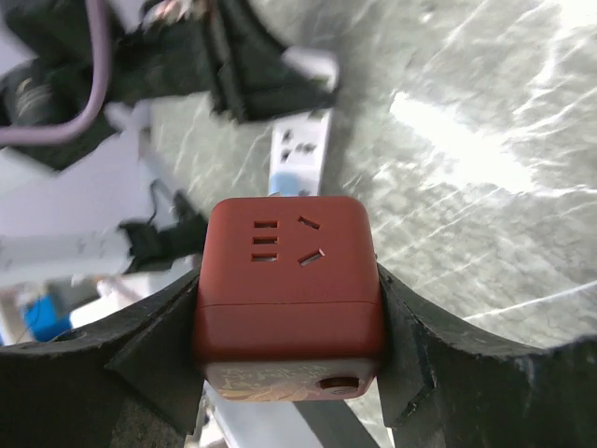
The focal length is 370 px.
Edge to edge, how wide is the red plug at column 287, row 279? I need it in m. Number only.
0.053
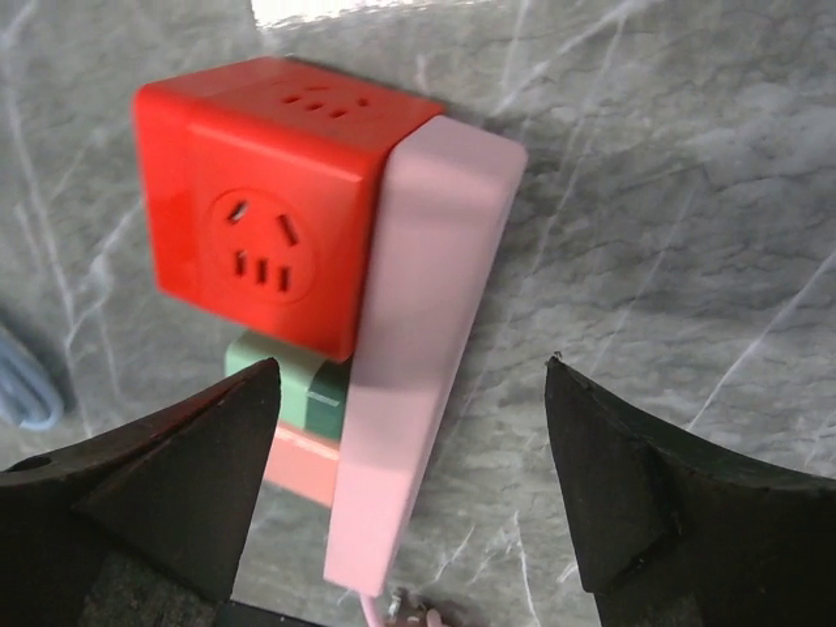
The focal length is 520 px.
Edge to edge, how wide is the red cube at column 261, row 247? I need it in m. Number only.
0.060
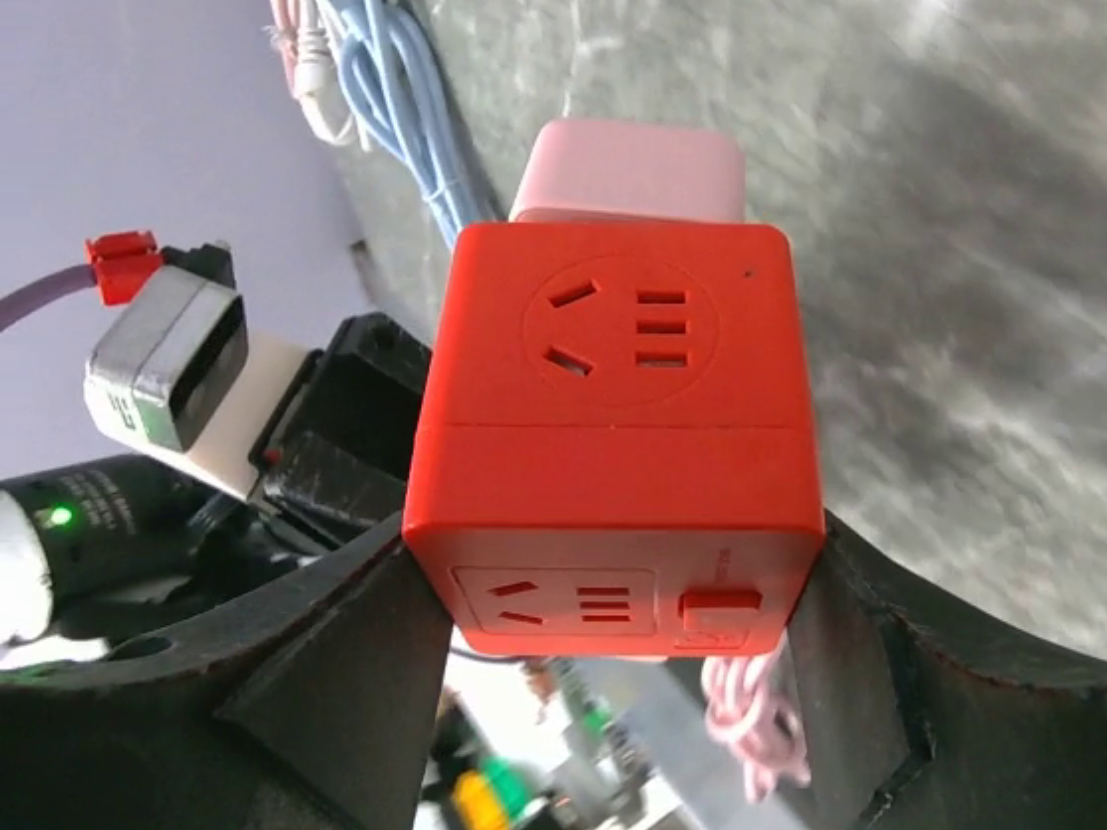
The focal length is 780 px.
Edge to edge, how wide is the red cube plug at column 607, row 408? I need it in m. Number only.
0.058
